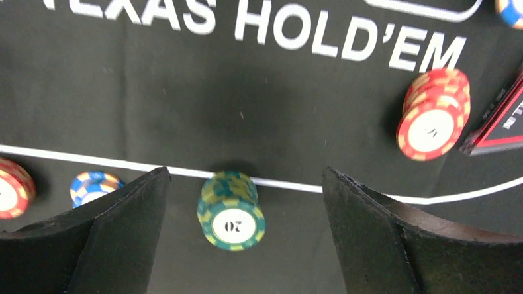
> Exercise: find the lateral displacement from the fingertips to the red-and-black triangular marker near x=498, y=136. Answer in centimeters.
right by 17
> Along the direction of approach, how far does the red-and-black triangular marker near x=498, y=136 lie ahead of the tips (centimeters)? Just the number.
5
